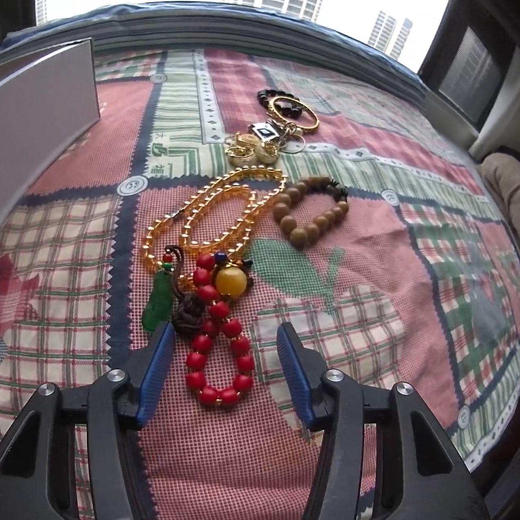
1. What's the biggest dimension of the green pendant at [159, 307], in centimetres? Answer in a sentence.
The longest side of the green pendant at [159, 307] is approximately 3.3 centimetres.
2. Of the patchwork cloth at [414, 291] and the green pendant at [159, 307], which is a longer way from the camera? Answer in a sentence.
Of the patchwork cloth at [414, 291] and the green pendant at [159, 307], the camera is farther from the patchwork cloth.
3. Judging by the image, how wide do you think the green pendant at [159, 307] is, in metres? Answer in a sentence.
The width of the green pendant at [159, 307] is 0.013 metres.
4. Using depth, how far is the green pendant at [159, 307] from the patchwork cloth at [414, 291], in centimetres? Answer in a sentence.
A string stretched from the green pendant at [159, 307] to the patchwork cloth at [414, 291] would measure 19.1 centimetres.
